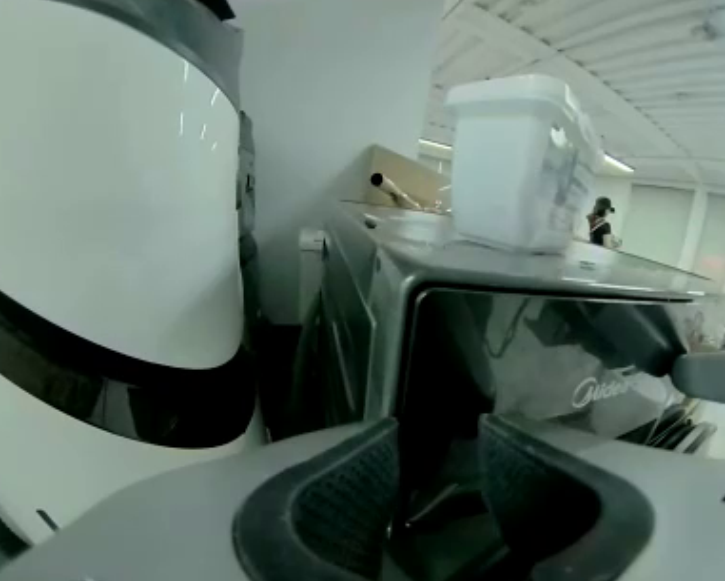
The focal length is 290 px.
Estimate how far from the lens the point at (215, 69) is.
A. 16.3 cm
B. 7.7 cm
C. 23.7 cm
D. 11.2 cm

C

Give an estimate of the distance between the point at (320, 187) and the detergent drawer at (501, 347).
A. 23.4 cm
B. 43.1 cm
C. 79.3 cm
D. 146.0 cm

D

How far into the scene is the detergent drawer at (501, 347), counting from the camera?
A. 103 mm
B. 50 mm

A

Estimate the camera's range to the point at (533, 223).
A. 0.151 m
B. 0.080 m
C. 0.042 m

A

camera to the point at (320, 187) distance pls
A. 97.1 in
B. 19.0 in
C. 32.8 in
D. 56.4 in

D

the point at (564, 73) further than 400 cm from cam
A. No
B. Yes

A

